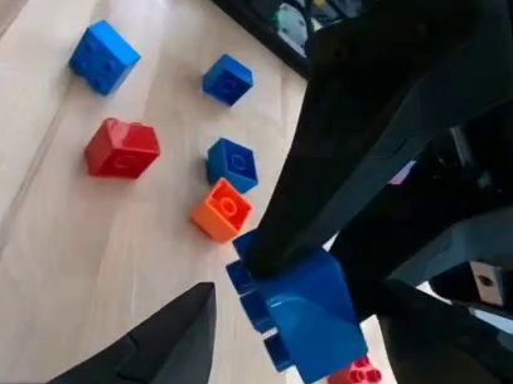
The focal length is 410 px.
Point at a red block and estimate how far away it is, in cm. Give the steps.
Position in the image: (122, 150)
Endpoints: (87, 146), (159, 150)
Size in pixels = √((159 − 87)² + (150 − 146)²) = 72 px
Physical size ≈ 4.1 cm
Depth = focal length × physical size ÷ size in pixels = 410 × 4.1 ÷ 72 = 23.3 cm
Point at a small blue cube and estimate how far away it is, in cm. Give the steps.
Position in the image: (230, 77)
Endpoints: (213, 97), (242, 64)
Size in pixels = √((242 − 213)² + (97 − 64)²) = 44 px
Physical size ≈ 3.7 cm
Depth = focal length × physical size ÷ size in pixels = 410 × 3.7 ÷ 44 = 34.5 cm
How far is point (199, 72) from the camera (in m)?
0.362
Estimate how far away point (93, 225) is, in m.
0.229
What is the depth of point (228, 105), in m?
0.369
